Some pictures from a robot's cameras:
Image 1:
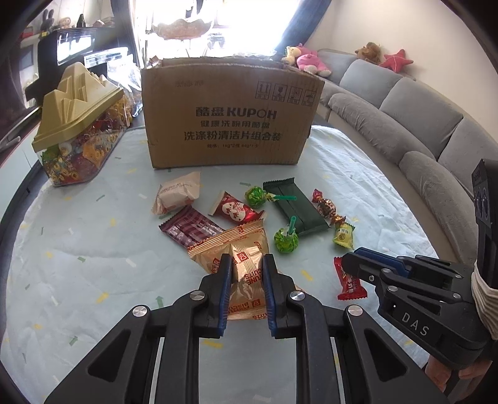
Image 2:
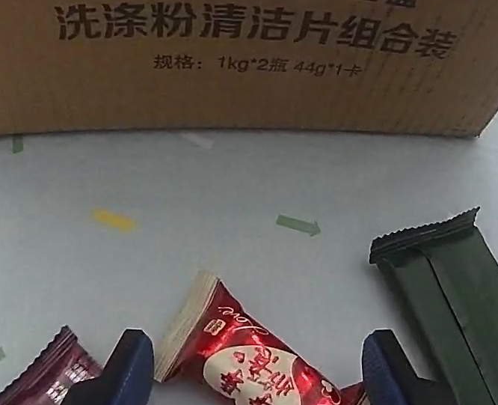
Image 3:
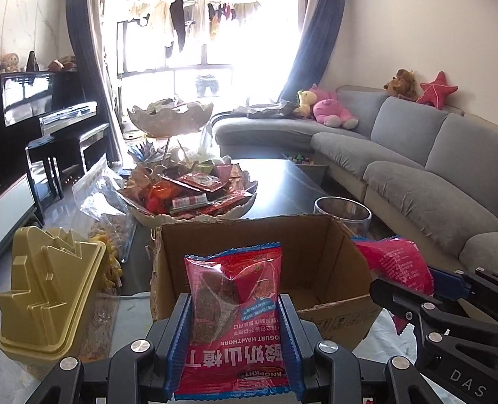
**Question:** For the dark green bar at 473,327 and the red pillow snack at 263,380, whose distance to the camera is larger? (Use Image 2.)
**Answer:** The dark green bar

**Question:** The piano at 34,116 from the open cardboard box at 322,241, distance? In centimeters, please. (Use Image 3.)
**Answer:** 156.8 centimetres

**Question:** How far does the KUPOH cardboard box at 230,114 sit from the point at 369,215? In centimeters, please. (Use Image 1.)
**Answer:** 24.5 centimetres

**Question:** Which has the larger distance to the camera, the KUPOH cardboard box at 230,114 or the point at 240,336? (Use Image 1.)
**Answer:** The KUPOH cardboard box at 230,114

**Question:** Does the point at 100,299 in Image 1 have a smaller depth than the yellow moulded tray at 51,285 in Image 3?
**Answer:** Yep

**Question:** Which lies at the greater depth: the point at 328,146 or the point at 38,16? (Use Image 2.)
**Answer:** The point at 328,146

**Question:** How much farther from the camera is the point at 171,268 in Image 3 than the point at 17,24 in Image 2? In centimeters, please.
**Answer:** 18.5 centimetres

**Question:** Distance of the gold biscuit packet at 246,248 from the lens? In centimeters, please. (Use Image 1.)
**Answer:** 12.7 centimetres

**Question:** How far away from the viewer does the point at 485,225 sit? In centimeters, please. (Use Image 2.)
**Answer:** 16.9 centimetres

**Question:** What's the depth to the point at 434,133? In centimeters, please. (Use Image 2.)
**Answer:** 19.0 centimetres

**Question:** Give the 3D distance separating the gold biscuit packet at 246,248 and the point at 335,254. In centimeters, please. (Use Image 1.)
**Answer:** 12.6 centimetres

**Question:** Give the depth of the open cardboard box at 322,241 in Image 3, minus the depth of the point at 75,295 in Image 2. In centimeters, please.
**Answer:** 21.0 centimetres

